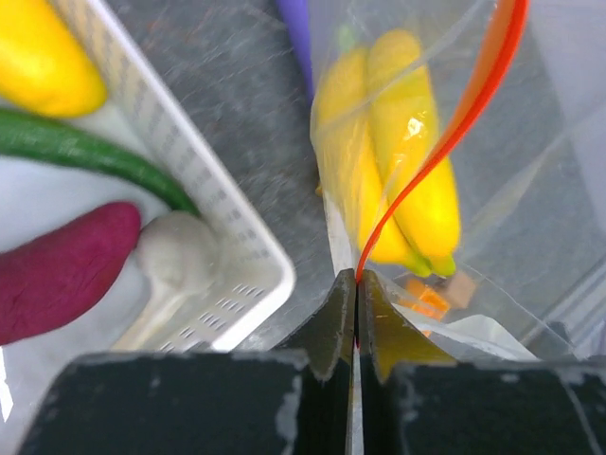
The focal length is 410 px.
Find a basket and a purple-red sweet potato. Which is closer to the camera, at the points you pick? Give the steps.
Basket: at (230, 246), depth ≈ 29.2 cm
Purple-red sweet potato: at (45, 275), depth ≈ 21.6 cm
Compare the depths: 21.6 < 29.2
Closer to the camera: purple-red sweet potato
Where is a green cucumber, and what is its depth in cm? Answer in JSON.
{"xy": [60, 152], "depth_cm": 24.2}
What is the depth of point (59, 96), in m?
0.232
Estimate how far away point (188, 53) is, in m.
0.314
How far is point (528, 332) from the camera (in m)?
0.487
